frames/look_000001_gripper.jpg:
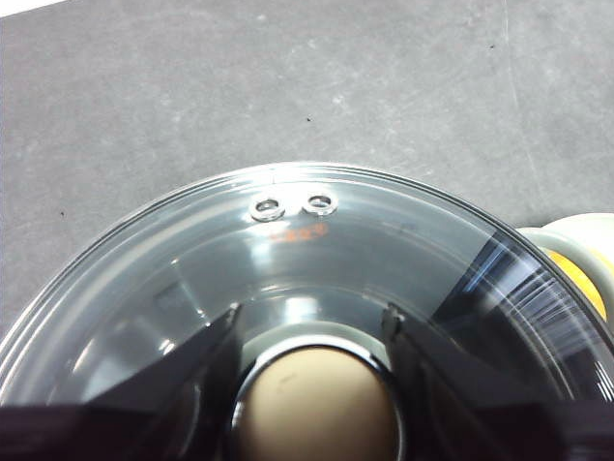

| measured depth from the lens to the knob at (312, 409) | 9.6 cm |
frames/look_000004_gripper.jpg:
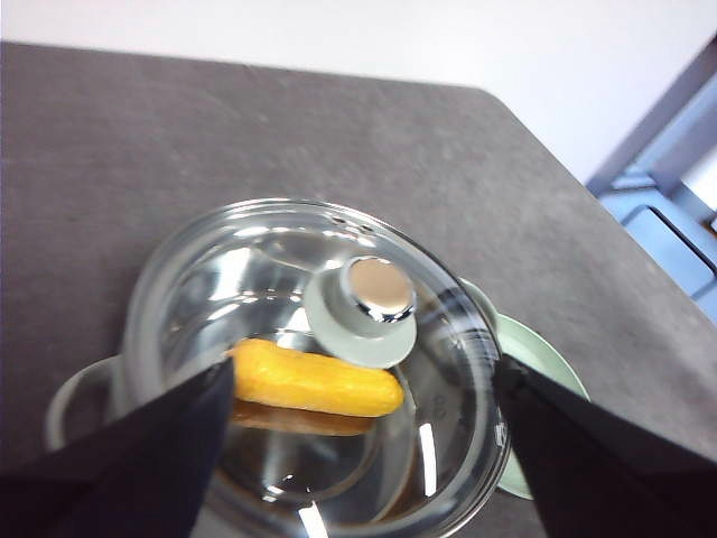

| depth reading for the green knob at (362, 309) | 26.2 cm |
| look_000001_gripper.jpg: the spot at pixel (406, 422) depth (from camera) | 9.9 cm |
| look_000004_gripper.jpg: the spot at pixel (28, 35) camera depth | 58.5 cm |
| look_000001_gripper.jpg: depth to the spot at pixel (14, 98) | 42.7 cm |
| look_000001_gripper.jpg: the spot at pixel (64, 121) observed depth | 41.2 cm |
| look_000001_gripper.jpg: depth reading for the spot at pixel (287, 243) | 16.6 cm |
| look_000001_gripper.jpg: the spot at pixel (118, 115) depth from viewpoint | 41.7 cm |
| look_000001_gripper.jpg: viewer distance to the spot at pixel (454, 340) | 15.7 cm |
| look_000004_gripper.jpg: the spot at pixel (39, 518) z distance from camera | 6.4 cm |
